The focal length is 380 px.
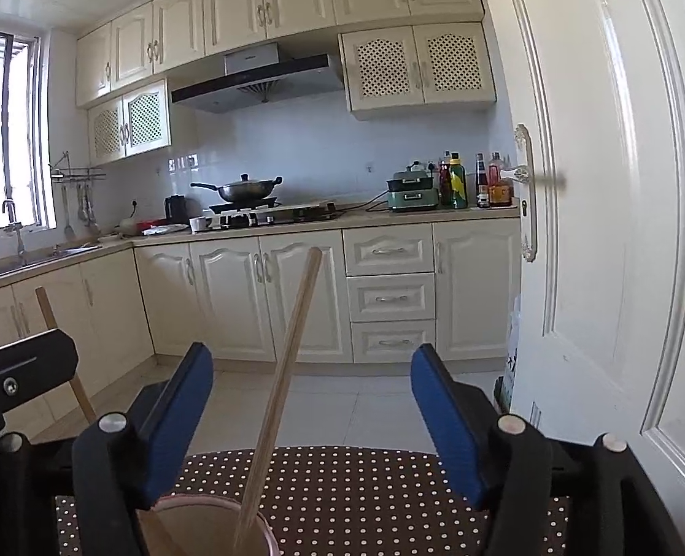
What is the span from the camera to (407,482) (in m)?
0.28

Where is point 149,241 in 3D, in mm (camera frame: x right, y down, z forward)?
(-1009, -184, 1797)

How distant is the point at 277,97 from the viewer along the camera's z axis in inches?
74.48

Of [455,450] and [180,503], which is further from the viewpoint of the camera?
[180,503]

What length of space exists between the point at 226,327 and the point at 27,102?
1.90 meters

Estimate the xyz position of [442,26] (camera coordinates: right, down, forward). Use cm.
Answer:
(51.6, -120.4, 149.3)

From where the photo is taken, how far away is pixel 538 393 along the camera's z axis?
60.9 cm

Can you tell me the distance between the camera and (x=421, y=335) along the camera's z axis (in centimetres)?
166.7

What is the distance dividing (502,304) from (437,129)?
3.200ft

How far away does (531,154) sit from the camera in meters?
0.55

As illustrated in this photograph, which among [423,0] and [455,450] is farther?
[423,0]

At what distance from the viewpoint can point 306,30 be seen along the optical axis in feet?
4.98

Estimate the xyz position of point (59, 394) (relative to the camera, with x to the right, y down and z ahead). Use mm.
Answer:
(-1212, 539, 1250)

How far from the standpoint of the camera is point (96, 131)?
6.419ft

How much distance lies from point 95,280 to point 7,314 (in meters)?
0.54

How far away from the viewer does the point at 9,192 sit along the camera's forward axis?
1.46 meters

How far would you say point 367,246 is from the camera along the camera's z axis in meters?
1.60

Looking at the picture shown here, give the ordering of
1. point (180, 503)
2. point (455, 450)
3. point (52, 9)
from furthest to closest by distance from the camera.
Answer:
1. point (52, 9)
2. point (180, 503)
3. point (455, 450)

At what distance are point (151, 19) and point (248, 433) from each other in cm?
224.4

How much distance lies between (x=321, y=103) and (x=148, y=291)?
141.3cm

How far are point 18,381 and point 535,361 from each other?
71.9 cm

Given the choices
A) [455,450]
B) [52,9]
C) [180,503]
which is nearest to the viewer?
[455,450]

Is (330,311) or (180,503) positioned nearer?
(180,503)
